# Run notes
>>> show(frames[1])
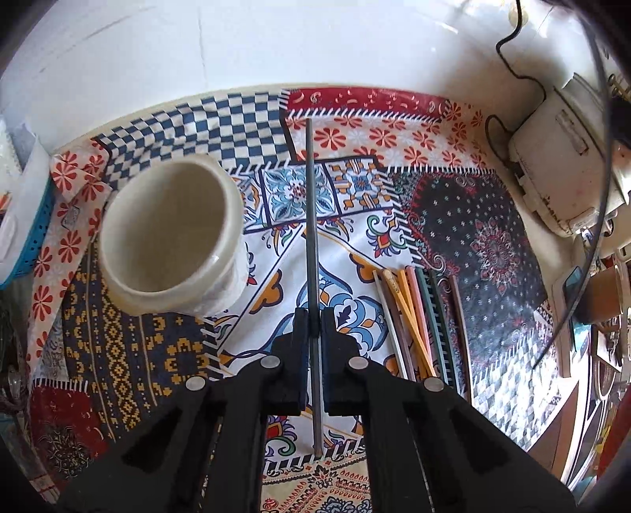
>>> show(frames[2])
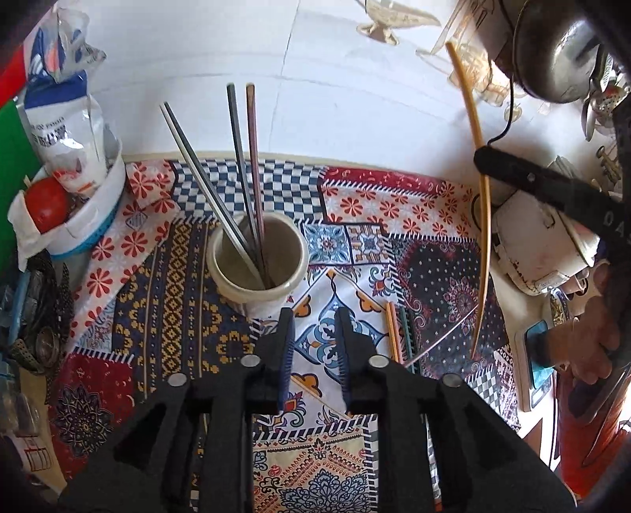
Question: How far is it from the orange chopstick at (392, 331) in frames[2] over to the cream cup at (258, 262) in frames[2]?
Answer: 194 mm

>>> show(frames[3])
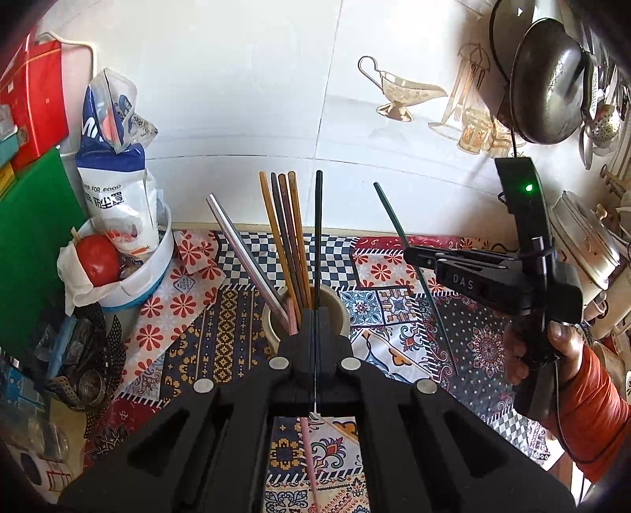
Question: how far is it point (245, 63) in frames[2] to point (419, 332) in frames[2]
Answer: 421 mm

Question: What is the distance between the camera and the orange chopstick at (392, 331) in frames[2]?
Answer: 299 mm

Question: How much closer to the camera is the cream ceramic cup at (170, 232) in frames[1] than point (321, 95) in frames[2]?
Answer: 132 mm

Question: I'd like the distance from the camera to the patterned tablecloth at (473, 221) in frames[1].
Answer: 263 mm

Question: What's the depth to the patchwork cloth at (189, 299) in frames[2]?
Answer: 258 mm

